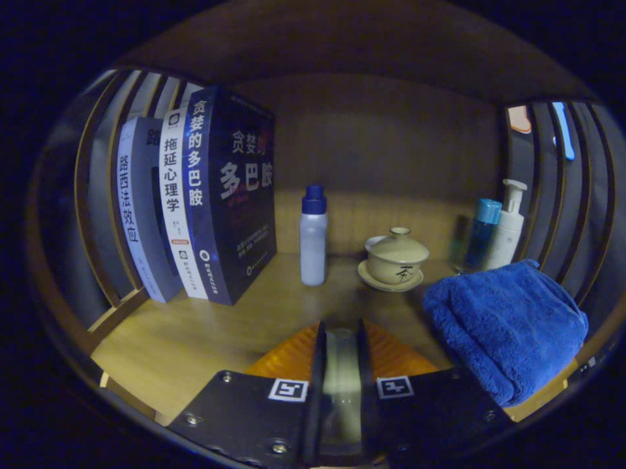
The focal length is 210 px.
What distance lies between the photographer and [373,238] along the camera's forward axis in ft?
0.924

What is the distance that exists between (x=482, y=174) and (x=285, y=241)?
0.377m

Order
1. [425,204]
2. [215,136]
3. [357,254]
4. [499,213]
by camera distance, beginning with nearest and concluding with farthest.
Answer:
[215,136], [499,213], [425,204], [357,254]

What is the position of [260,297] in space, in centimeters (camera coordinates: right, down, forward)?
(-6.6, 8.7, 24.5)

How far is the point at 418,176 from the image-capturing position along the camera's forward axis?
29.5cm

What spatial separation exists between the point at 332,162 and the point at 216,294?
0.262m

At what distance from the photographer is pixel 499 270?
0.176m

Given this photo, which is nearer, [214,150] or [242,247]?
[214,150]

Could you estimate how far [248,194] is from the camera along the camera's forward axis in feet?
0.835

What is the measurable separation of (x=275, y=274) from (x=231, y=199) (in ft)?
0.457

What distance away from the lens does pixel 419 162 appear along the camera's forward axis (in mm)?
287

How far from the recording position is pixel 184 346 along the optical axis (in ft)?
0.502

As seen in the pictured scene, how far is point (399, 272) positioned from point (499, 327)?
13.7 centimetres

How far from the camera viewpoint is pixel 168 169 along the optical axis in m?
0.174

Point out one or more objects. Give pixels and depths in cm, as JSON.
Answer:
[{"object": "blue cap", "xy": [315, 203], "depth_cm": 23.9}, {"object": "white pump bottle", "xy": [506, 225], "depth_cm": 20.9}, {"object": "lidded cream tea bowl", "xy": [396, 255], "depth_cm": 22.2}, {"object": "folded blue towel", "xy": [506, 326], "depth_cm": 9.4}, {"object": "blue-capped bottle", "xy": [482, 234], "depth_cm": 23.6}, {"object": "wooden countertop", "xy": [193, 339], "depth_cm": 16.6}]

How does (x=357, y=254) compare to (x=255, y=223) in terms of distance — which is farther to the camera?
(x=357, y=254)

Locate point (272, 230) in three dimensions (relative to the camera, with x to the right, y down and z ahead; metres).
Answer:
(-0.066, -0.007, 0.346)

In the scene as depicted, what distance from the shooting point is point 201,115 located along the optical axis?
0.152 metres
